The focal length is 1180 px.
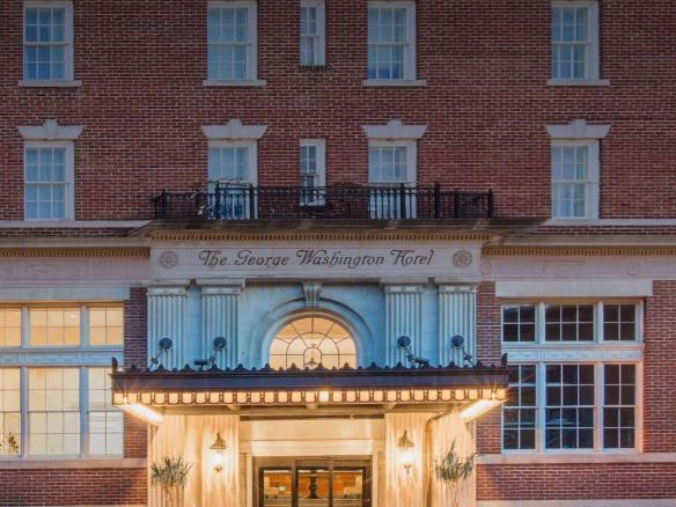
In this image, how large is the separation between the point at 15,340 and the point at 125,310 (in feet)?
9.27

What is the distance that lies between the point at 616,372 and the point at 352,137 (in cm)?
839

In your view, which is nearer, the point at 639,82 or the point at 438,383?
the point at 438,383

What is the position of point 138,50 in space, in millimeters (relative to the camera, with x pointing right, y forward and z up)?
(-4695, 27597, 4777)

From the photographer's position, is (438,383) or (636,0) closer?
(438,383)

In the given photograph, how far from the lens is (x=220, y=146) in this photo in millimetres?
27713

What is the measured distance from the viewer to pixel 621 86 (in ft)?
92.3

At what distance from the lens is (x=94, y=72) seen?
27.6 meters

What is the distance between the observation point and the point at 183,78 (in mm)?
27615

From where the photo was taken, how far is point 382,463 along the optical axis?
27.4m

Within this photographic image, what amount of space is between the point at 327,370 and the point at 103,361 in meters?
6.63

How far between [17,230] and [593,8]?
14.6 m

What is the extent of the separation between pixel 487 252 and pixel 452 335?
2134mm

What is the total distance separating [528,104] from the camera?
2802 cm

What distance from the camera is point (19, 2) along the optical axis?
1084 inches

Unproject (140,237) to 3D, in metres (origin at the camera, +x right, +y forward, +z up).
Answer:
(-4.50, 26.82, 0.36)

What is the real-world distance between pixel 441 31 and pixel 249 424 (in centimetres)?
1026

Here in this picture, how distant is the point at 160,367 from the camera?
84.9 feet

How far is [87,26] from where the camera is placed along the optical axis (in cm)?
2759

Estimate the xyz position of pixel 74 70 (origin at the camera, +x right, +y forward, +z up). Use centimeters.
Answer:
(-621, 2764, 433)
